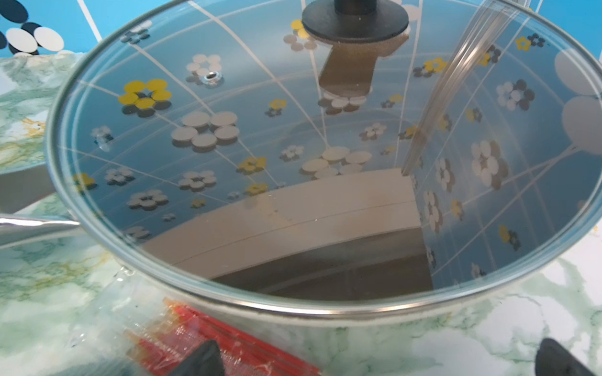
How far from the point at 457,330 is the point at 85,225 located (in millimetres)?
182

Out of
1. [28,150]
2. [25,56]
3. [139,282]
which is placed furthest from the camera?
[25,56]

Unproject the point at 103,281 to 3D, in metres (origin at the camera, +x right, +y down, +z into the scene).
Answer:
(-0.115, 0.052, 0.228)

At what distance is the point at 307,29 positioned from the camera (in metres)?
0.193

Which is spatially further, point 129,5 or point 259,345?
point 129,5

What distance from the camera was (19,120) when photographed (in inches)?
13.88

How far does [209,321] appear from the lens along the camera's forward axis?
0.197 meters

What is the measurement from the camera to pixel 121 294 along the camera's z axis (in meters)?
0.217

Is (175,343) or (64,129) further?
(175,343)

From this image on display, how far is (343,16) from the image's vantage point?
18.4 centimetres

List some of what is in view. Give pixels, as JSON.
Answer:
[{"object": "cream-handled pan", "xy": [340, 142]}]

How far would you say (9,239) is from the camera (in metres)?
0.156

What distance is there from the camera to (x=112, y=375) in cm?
18.8

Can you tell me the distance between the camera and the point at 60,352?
0.203 meters

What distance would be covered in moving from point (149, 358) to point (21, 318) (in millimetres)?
81

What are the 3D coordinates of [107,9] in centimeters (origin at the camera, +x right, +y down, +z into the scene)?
(-21.0, -18.8, 40.9)

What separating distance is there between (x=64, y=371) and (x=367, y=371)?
6.06 inches
